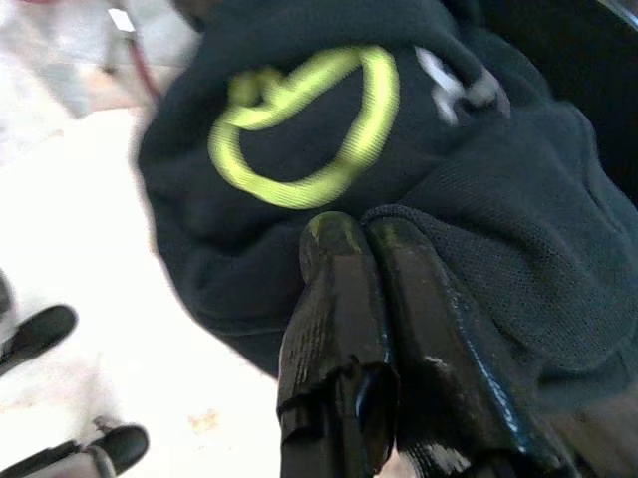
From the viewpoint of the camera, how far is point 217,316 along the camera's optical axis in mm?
121

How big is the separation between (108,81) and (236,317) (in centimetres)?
108.9

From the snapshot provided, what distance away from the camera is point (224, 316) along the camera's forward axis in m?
0.120

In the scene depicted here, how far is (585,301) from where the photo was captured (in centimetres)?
9.3

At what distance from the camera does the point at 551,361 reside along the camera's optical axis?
0.305 ft

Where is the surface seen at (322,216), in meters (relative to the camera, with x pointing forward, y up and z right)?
(0.095, 0.004, 0.001)

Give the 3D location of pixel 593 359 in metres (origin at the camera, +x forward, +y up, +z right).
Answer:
(0.094, -0.030, 0.065)

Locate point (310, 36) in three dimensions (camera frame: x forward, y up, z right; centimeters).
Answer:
(11.0, 5.5, -0.2)

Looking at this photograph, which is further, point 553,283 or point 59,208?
point 59,208

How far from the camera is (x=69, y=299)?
77.3cm

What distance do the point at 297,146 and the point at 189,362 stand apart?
2.471 feet

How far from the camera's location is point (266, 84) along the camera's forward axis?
0.382ft

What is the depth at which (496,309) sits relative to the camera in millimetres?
88

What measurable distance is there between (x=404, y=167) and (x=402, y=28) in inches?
1.57

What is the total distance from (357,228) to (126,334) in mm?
801

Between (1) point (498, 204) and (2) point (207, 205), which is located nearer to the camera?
(1) point (498, 204)

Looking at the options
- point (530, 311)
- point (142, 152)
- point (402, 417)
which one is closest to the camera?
point (402, 417)

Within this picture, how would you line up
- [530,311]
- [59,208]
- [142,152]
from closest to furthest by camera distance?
1. [530,311]
2. [142,152]
3. [59,208]

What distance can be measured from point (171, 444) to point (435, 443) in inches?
31.18

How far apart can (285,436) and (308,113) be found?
3.23 inches

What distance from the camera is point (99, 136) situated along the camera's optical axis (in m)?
0.933

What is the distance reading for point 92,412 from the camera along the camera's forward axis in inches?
27.76

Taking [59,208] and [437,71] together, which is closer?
[437,71]
